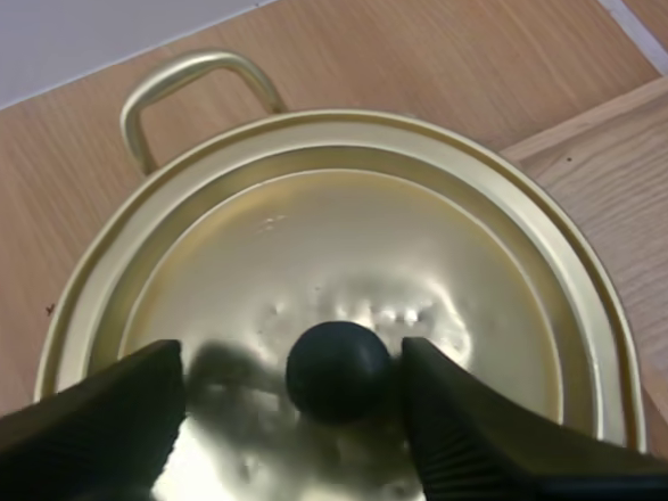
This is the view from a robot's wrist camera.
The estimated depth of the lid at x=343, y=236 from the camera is 14.4 centimetres.
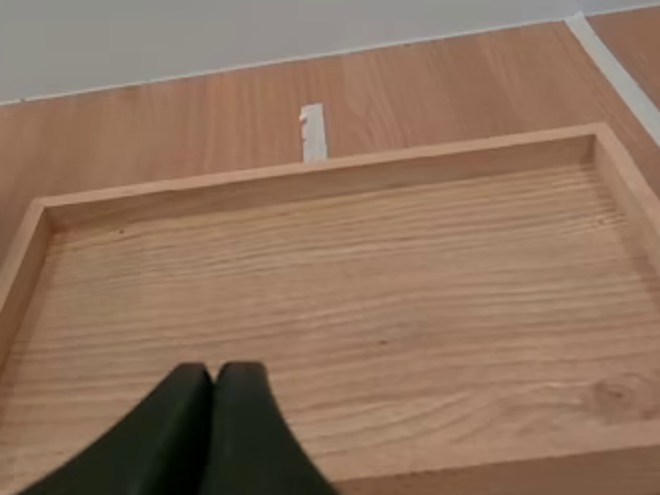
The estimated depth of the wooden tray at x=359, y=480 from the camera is 22.2 centimetres.
